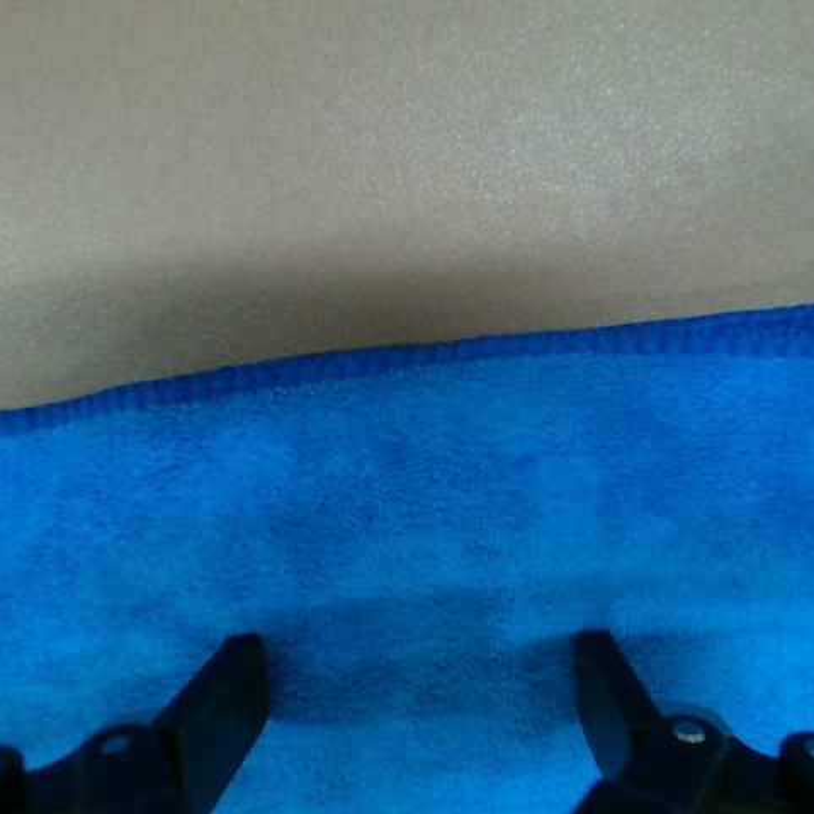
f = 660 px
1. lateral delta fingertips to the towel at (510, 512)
Right 2.0 cm
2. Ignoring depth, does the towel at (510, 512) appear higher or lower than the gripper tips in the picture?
Higher
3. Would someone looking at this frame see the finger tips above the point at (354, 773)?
Yes
